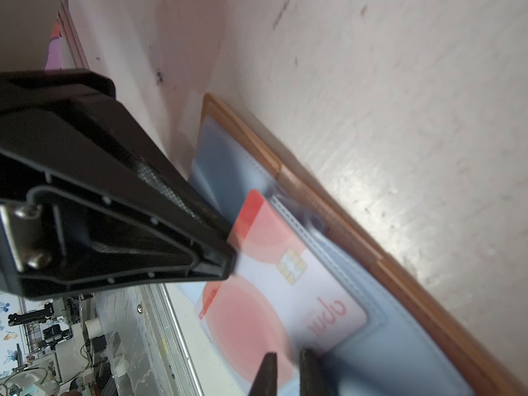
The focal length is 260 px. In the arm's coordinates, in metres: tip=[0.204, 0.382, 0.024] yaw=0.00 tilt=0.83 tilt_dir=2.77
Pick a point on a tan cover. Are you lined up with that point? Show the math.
Tan cover: pixel (412, 284)
Going straight down, the gripper lands at: (292, 361)
Offset right in the picture ≈ 0.037 m
Offset up in the picture ≈ 0.039 m
Picture right, in the arm's axes = (cos(yaw), sin(yaw)) = (cos(0.00), sin(0.00)) = (1.000, 0.000)
Picture up, in the arm's axes = (-sin(yaw), cos(yaw)) = (0.000, 1.000)
Move = offset right · picture right + offset up · picture up = 0.037 · (1.000, 0.000) + 0.039 · (0.000, 1.000) = (0.037, 0.039) m
Goal = tip + move = (0.204, 0.382) + (0.037, 0.039) = (0.241, 0.421) m
Distance to move = √(0.037² + 0.039²) = 0.054 m
Lined up (within 0.02 m)? 0.054 ≥ 0.02, so no
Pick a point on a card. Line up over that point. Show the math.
Card: pixel (294, 292)
Going straight down, the gripper lands at: (292, 361)
Offset right in the picture ≈ 0.002 m
Offset up in the picture ≈ 0.027 m
Picture right, in the arm's axes = (cos(yaw), sin(yaw)) = (cos(0.00), sin(0.00)) = (1.000, 0.000)
Picture up, in the arm's axes = (-sin(yaw), cos(yaw)) = (0.000, 1.000)
Move = offset right · picture right + offset up · picture up = 0.002 · (1.000, 0.000) + 0.027 · (0.000, 1.000) = (0.002, 0.027) m
Goal = tip + move = (0.204, 0.382) + (0.002, 0.027) = (0.206, 0.409) m
Distance to move = √(0.002² + 0.027²) = 0.027 m
Lined up before moving (within 0.02 m)? 0.027 ≥ 0.02, so no
